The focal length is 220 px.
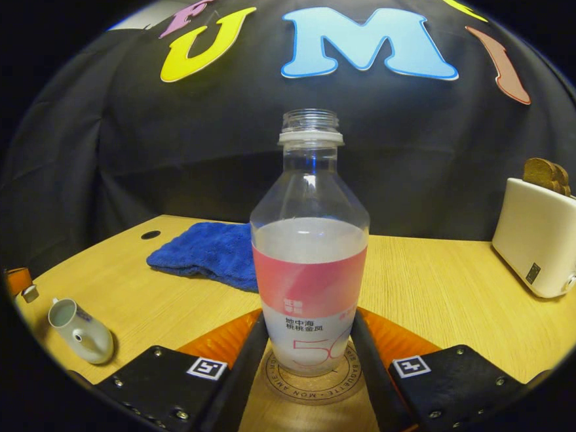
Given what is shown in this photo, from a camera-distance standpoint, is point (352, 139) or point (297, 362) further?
point (352, 139)

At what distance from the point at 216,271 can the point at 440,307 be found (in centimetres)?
29.5

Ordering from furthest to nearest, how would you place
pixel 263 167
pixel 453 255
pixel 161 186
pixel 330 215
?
pixel 161 186
pixel 263 167
pixel 453 255
pixel 330 215

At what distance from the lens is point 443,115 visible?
0.861ft

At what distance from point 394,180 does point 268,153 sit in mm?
262

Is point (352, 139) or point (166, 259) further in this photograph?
point (352, 139)

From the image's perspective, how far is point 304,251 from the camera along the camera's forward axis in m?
0.076

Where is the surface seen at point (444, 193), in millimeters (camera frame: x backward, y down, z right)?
(-317, -53, 299)

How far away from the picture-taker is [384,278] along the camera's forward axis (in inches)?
10.11

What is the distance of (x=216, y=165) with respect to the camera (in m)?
0.482

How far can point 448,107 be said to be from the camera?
0.252m

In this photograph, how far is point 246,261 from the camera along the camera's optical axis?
277 mm

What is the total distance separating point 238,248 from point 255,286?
0.080 m

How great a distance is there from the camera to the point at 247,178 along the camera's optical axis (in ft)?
1.526

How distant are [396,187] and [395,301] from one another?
24.7 centimetres

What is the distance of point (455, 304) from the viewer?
0.170 metres

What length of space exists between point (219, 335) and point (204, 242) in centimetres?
25.5

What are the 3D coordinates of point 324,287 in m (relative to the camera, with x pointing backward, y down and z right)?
(-0.078, 0.032, 0.014)

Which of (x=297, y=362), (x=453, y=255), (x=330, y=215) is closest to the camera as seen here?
(x=330, y=215)

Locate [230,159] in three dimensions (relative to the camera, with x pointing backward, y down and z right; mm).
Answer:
(-461, -149, -135)

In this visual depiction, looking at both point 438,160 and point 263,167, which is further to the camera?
point 263,167

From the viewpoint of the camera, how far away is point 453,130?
26.6 centimetres
